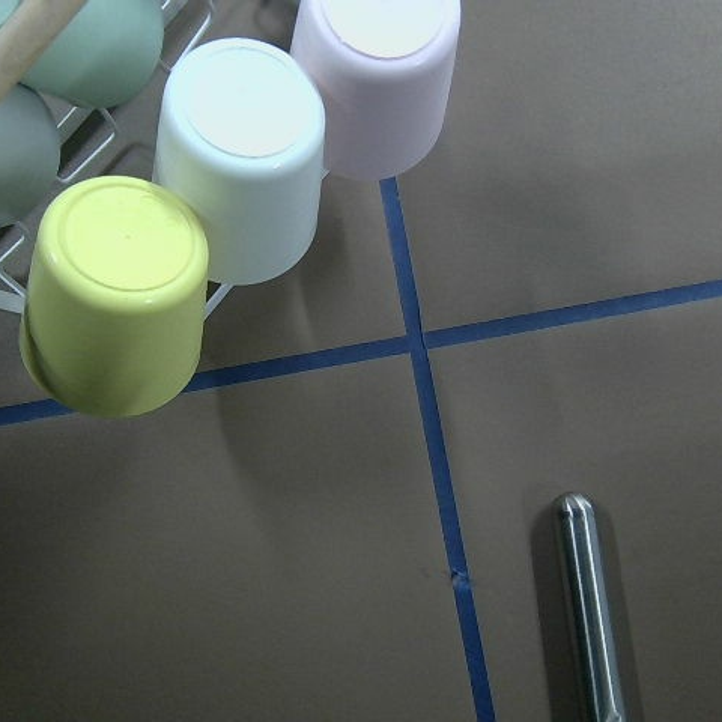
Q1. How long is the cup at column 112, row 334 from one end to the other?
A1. 9.8 cm

